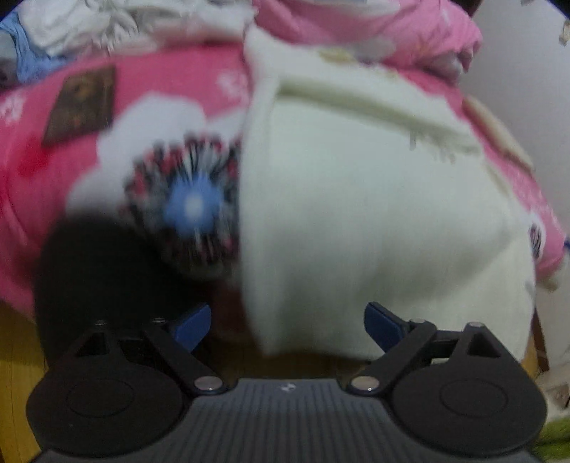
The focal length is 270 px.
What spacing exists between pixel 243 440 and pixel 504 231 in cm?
40.2

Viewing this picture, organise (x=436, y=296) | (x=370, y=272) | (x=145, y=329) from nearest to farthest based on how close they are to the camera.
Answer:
(x=145, y=329), (x=370, y=272), (x=436, y=296)

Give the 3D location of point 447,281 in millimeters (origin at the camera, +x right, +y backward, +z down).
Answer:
(173, -246, 39)

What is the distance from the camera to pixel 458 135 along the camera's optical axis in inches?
14.05

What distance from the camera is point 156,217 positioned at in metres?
0.171

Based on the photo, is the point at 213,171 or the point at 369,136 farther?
the point at 369,136

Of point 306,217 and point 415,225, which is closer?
point 306,217

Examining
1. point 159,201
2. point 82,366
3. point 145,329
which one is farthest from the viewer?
point 159,201

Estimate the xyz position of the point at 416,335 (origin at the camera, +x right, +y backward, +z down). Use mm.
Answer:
(47, -84, 33)

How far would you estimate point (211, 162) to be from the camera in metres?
0.188

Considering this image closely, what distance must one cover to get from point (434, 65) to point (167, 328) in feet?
3.471

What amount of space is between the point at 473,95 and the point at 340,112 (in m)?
1.955

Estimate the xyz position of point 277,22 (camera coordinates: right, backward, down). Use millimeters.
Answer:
(-17, -395, -445)

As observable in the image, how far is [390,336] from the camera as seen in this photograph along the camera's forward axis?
0.107 metres

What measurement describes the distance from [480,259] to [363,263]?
183 mm

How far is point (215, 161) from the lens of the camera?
0.189m

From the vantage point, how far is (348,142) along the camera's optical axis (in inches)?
9.31

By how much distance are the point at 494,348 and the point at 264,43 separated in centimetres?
41.1

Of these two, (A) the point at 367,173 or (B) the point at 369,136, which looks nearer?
(A) the point at 367,173

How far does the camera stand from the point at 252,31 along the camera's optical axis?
0.326 metres

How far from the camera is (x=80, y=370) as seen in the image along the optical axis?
2.04 inches

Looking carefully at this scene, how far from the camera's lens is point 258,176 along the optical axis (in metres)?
0.186

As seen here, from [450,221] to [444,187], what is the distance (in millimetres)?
45
